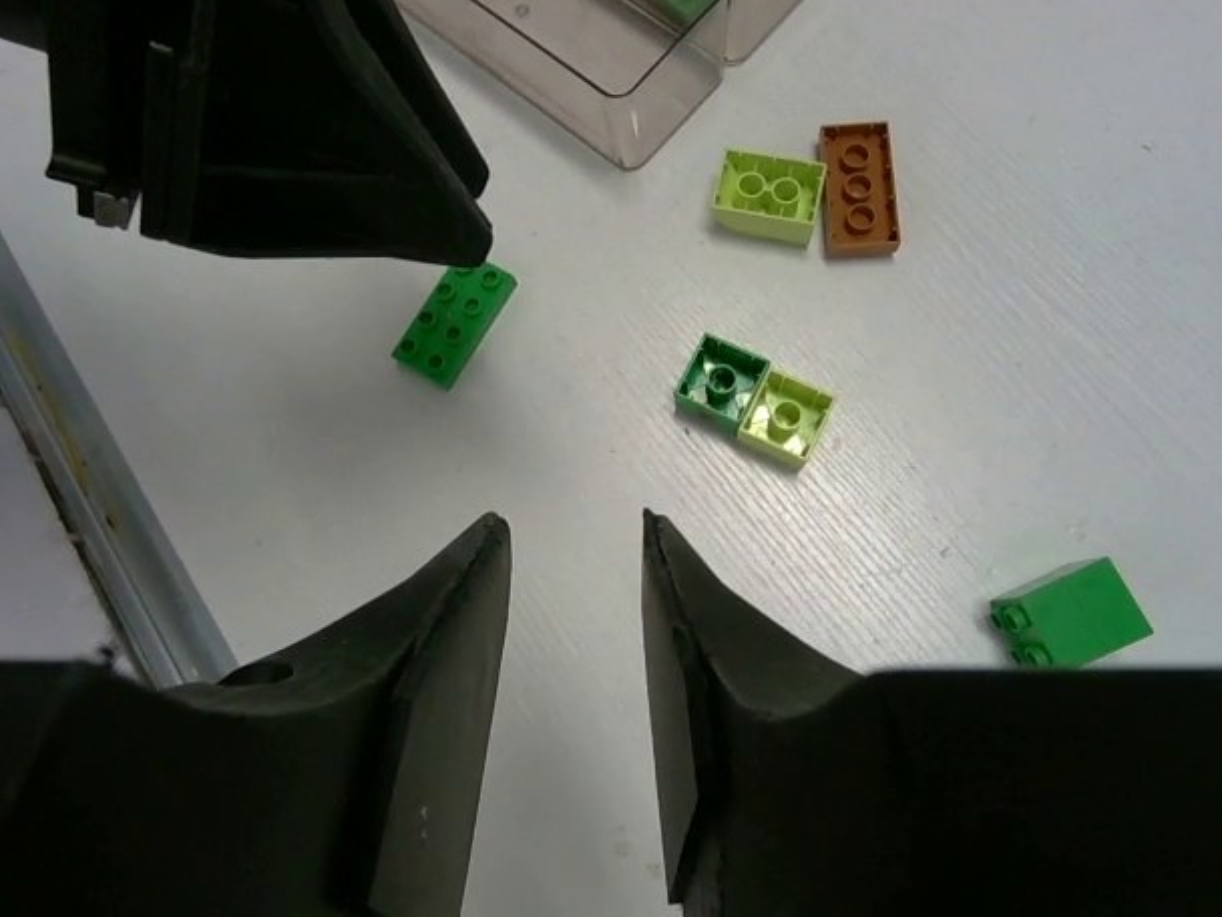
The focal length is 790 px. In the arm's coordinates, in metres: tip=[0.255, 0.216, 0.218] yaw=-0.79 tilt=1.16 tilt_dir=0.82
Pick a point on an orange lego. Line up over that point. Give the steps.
Orange lego: at (863, 228)
Spot straight below the gripper: (640, 609)
Offset right in the image ≈ 0.105 m
Offset up in the image ≈ 0.169 m
Image right, in the arm's axes = (cos(yaw), sin(yaw)) = (cos(-0.79), sin(-0.79)) = (0.704, -0.710)
Image up, in the arm's axes = (-sin(yaw), cos(yaw)) = (0.710, 0.704)
Move = offset right * image right + offset up * image up = 0.105 * (0.704, -0.710) + 0.169 * (0.710, 0.704) = (0.194, 0.044) m
Goal = tip + move = (0.255, 0.216) + (0.194, 0.044) = (0.449, 0.260) m
Length of the move = sqrt(0.194^2 + 0.044^2) = 0.199 m
Lined up before the move (within 0.02 m)? 0.199 >= 0.02, so no
